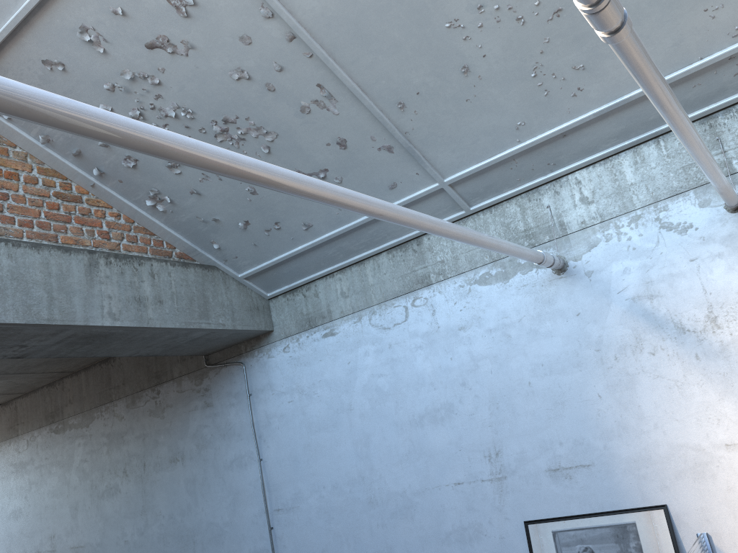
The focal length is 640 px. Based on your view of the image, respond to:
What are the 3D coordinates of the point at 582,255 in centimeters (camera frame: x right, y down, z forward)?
(167, -16, 501)

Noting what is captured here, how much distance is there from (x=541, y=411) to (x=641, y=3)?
301cm

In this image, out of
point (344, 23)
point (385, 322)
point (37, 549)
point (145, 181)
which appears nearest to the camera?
point (344, 23)

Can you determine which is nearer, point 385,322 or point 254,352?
point 385,322

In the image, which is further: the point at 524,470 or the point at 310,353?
the point at 310,353

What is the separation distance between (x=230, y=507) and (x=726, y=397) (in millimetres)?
5076

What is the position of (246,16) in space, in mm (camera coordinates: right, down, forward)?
(-801, -1704, 4191)

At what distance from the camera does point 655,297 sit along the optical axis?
4671 mm

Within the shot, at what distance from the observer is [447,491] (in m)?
5.50

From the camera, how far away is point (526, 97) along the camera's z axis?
457 cm

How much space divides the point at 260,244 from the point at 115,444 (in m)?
4.01

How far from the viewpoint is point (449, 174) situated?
525 cm

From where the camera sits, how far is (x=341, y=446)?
6.22 m

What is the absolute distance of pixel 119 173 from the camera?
18.0 feet

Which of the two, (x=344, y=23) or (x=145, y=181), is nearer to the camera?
(x=344, y=23)

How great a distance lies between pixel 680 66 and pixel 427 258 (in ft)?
8.26

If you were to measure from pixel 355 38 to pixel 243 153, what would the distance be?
145 cm

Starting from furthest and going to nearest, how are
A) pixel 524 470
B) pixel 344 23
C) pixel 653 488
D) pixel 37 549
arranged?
1. pixel 37 549
2. pixel 524 470
3. pixel 653 488
4. pixel 344 23

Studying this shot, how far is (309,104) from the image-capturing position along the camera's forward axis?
475 centimetres

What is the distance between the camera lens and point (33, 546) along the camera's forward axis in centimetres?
929

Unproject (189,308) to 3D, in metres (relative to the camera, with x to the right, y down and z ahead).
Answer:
(-1.69, 0.30, 6.04)

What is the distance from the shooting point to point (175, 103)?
15.8ft

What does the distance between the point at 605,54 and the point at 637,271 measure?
159cm
